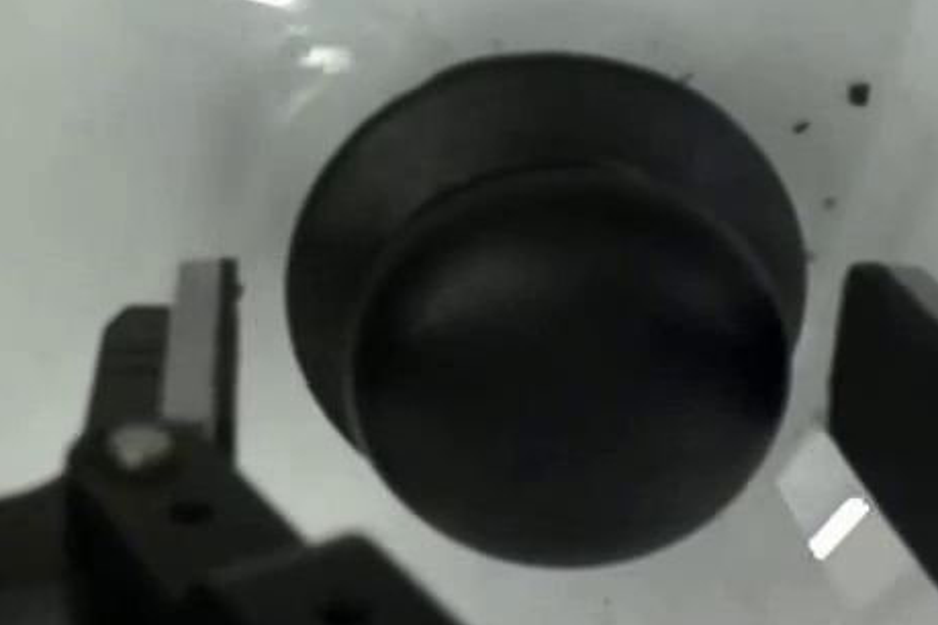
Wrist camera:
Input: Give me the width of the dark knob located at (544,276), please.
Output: I'd estimate 6.2 cm.
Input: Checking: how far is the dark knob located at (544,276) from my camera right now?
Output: Depth: 16.4 cm.
